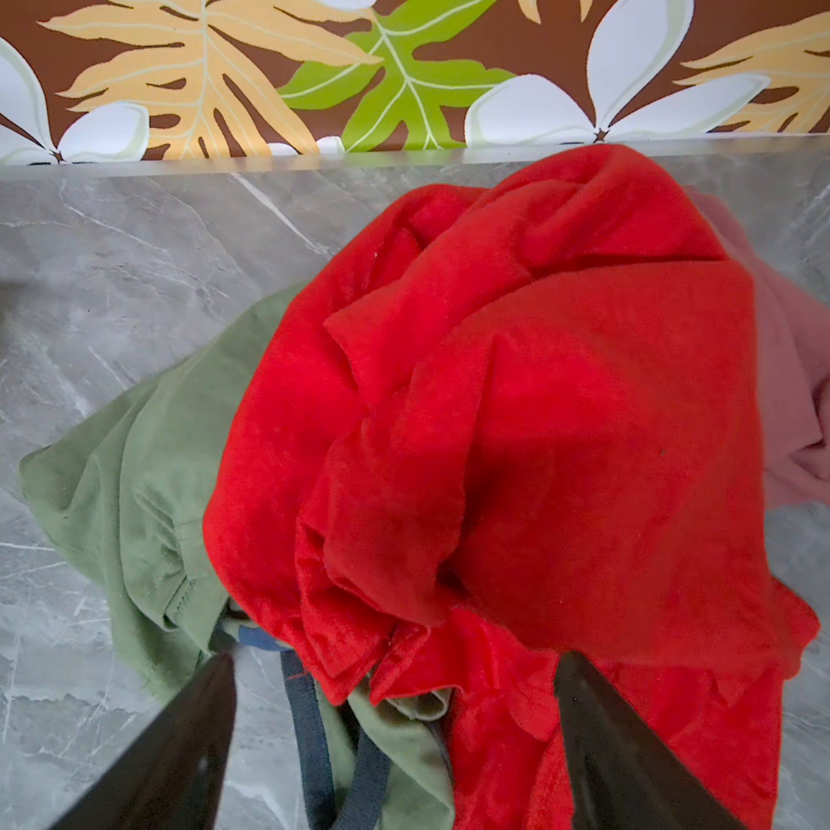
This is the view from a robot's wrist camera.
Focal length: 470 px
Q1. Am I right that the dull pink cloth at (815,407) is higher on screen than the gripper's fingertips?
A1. yes

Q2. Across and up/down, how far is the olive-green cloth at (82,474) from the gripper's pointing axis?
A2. 17.6 centimeters left; 6.4 centimeters down

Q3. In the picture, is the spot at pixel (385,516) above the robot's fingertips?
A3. yes

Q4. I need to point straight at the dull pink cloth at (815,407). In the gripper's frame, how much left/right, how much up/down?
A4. 22.4 centimeters right; 2.0 centimeters down

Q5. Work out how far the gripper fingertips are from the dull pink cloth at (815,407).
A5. 27.3 centimeters

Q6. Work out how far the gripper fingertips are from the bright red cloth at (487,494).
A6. 5.7 centimeters

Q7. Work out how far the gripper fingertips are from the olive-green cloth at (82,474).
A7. 25.0 centimeters

